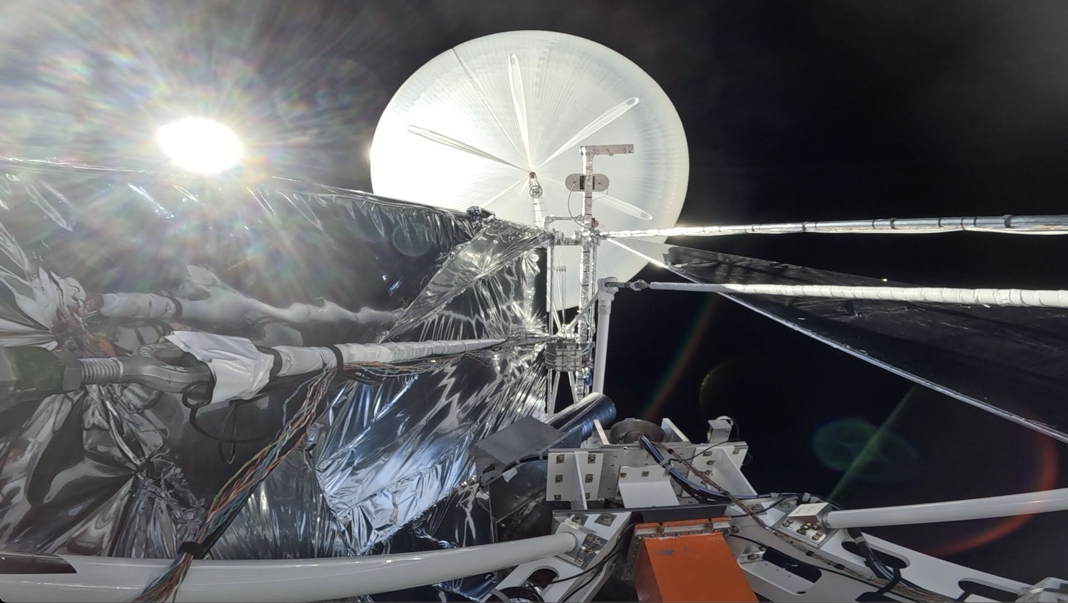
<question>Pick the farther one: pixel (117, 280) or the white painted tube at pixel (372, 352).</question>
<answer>The white painted tube at pixel (372, 352)</answer>
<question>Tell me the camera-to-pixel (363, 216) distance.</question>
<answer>~3.00 m</answer>
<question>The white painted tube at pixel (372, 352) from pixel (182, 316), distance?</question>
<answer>~0.82 m</answer>
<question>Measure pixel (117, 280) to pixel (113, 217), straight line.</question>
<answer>~0.25 m</answer>
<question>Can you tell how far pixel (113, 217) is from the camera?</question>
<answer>~2.02 m</answer>
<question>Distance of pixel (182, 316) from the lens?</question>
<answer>~2.18 m</answer>
